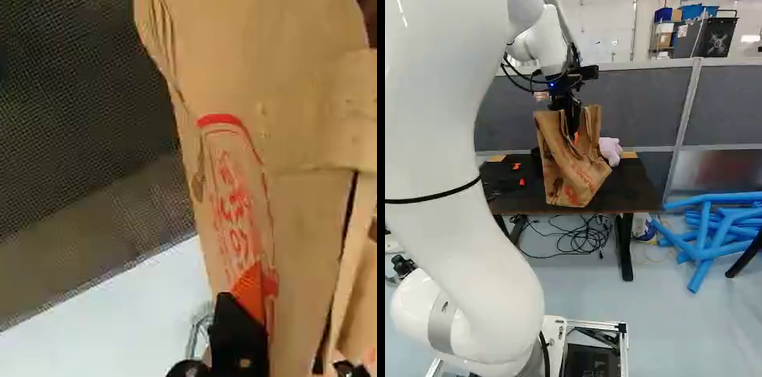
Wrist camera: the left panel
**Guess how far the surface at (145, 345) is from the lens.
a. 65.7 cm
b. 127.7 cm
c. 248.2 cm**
b. 127.7 cm

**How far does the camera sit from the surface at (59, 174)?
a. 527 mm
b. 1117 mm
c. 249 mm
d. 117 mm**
a. 527 mm

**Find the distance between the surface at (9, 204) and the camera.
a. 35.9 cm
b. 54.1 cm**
b. 54.1 cm

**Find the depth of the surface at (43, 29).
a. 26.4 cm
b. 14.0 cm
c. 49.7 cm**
c. 49.7 cm

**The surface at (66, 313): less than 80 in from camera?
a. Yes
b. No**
a. Yes

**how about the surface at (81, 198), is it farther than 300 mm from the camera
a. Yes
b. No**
a. Yes

